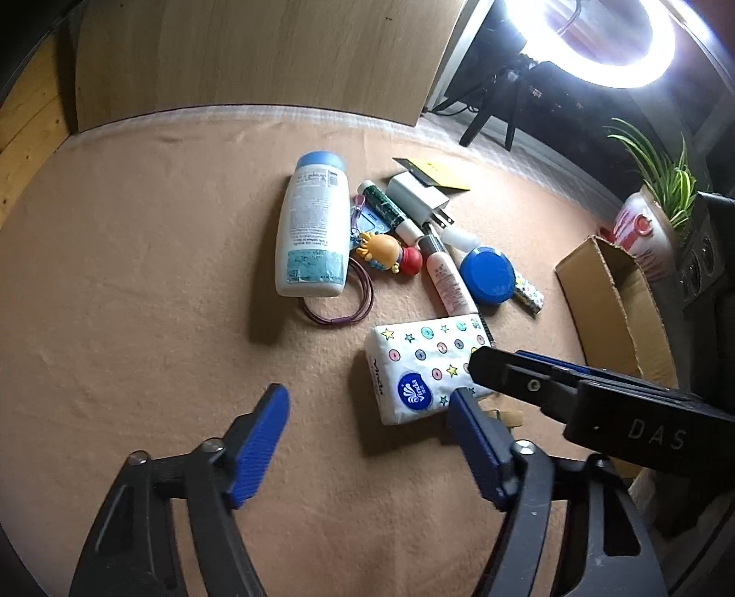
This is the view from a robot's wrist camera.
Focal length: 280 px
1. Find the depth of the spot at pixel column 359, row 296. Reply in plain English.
The spot at pixel column 359, row 296 sits about 0.191 m away.
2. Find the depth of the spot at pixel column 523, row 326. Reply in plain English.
The spot at pixel column 523, row 326 sits about 0.224 m away.
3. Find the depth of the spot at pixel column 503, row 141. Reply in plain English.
The spot at pixel column 503, row 141 sits about 0.442 m away.
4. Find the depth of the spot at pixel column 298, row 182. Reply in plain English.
The spot at pixel column 298, row 182 sits about 0.184 m away.
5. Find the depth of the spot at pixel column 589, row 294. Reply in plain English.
The spot at pixel column 589, row 294 sits about 0.230 m away.
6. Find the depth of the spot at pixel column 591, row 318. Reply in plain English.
The spot at pixel column 591, row 318 sits about 0.227 m away.
